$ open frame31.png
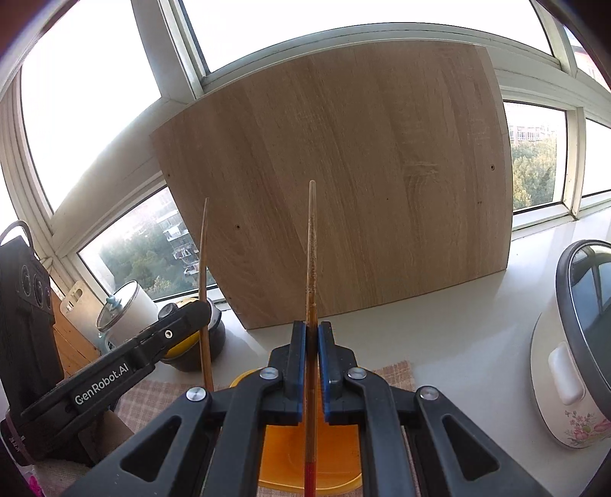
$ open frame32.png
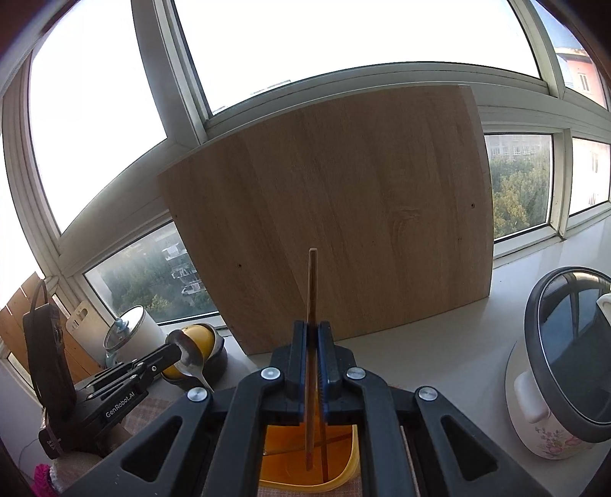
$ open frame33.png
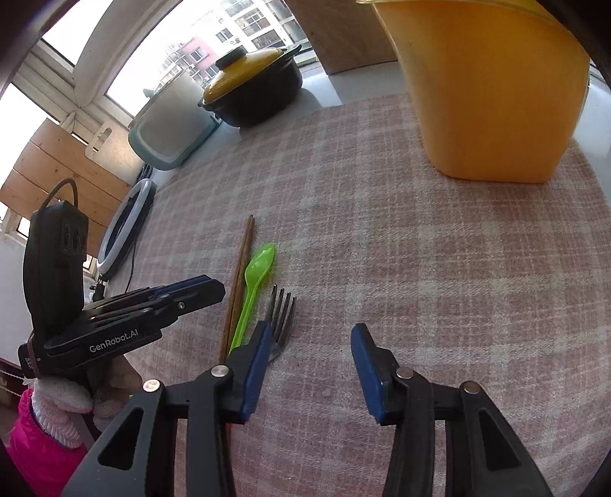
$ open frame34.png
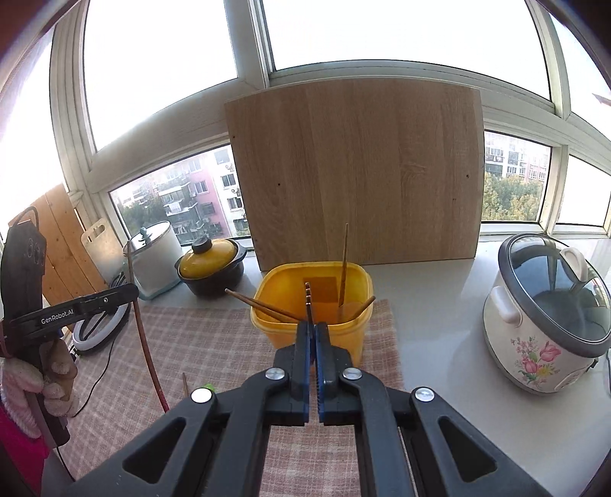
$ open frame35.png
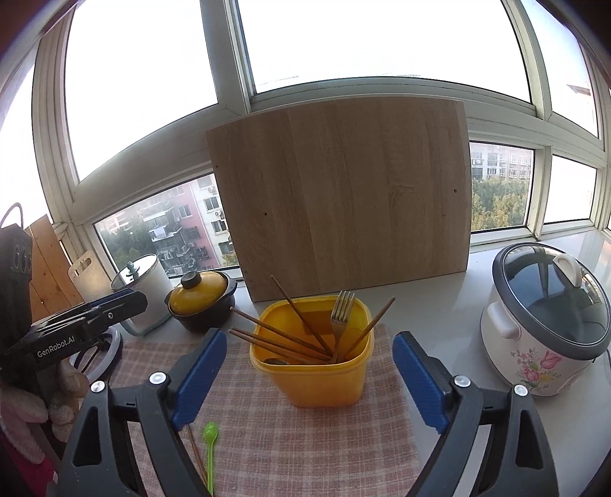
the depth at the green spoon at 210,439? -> 27.5 centimeters
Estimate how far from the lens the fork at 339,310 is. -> 30.2 centimeters
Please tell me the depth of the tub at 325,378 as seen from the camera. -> 23.8 centimeters
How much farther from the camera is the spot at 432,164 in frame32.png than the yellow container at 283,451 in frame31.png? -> 6.1 centimeters
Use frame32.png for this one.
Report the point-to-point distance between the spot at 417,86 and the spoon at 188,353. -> 58.3 centimeters
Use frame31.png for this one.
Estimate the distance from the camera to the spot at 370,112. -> 24.6 centimeters
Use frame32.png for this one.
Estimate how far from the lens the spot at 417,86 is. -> 24.3 centimeters
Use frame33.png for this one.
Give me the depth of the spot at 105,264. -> 35.7 centimeters
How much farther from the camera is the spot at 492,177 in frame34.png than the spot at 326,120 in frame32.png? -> 20.6 centimeters
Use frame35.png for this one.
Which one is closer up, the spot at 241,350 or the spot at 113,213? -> the spot at 241,350
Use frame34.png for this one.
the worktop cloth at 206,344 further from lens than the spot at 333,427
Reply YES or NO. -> YES
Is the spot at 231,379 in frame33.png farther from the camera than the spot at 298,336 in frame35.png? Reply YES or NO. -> NO
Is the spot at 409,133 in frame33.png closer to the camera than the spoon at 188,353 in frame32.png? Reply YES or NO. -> YES
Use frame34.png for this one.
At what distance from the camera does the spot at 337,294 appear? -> 35.3 centimeters
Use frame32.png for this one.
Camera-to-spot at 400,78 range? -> 29.0 centimeters
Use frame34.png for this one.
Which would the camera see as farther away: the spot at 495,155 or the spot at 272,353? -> the spot at 495,155
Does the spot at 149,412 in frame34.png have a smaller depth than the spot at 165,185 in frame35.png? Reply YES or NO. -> YES
